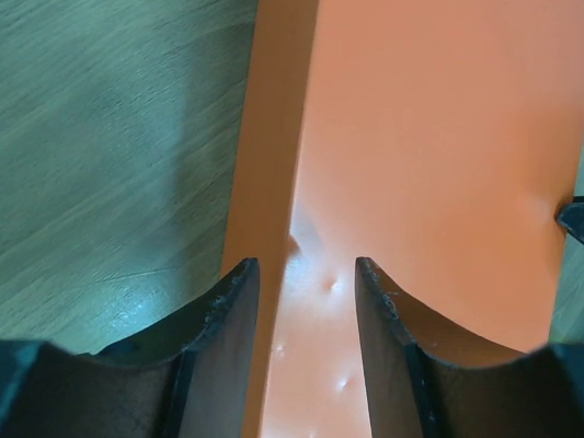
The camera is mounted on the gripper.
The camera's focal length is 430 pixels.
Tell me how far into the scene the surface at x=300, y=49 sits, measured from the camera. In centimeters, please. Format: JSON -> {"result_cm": 16.9}
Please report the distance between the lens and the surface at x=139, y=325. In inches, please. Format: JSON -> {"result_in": 7.9}
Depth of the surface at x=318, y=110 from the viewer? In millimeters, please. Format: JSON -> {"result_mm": 163}
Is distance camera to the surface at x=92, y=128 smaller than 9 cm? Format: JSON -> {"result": false}
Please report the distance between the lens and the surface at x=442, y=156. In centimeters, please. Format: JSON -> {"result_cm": 19.5}
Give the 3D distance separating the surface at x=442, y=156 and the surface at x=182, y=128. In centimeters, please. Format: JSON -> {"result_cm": 12.1}
